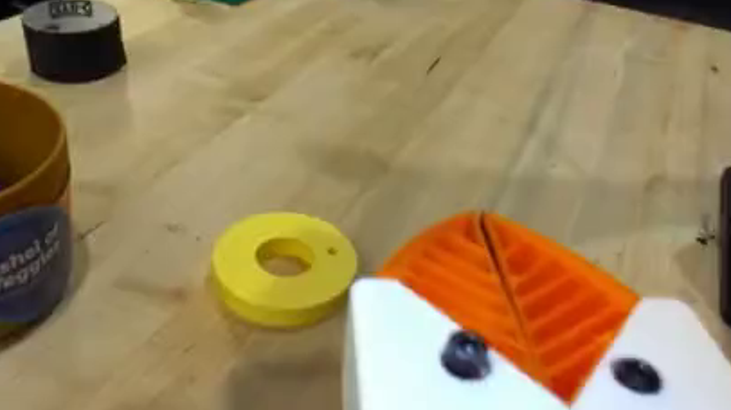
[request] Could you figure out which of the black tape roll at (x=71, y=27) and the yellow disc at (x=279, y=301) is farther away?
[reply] the black tape roll
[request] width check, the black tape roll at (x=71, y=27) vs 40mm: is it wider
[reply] yes
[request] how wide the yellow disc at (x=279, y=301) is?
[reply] about 8.4cm
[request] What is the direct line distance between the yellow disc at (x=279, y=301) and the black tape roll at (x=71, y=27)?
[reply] about 35.5cm
